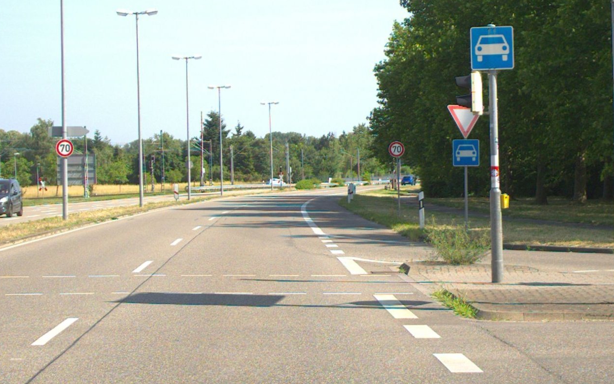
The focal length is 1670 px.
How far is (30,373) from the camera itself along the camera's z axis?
12.9 metres

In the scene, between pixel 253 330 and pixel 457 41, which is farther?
pixel 457 41

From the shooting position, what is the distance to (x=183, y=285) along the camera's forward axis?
23486mm

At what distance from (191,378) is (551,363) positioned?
9.84 feet

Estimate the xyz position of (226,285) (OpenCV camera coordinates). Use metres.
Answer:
(-1.12, 1.29, 23.44)

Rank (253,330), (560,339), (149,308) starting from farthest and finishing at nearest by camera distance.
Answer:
1. (149,308)
2. (253,330)
3. (560,339)

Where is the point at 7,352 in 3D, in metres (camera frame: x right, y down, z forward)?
(-2.59, 1.38, 14.42)

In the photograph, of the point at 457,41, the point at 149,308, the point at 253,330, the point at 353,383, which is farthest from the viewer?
the point at 457,41

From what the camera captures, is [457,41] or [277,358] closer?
[277,358]

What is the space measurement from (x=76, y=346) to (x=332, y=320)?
147 inches

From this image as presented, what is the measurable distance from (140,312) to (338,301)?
295cm

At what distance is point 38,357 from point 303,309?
18.9 feet

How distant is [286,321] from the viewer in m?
17.6

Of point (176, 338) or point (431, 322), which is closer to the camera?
point (176, 338)

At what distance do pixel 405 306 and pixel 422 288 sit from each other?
2.75 m

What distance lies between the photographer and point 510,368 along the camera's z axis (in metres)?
13.3

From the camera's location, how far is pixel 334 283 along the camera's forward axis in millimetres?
24149

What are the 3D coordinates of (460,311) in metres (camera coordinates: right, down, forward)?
(1.75, 1.35, 19.02)

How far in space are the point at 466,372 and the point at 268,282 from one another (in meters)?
11.3

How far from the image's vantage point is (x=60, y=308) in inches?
769

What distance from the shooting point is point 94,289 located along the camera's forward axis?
22301mm

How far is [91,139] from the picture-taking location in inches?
2219

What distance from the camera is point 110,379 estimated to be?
1256cm
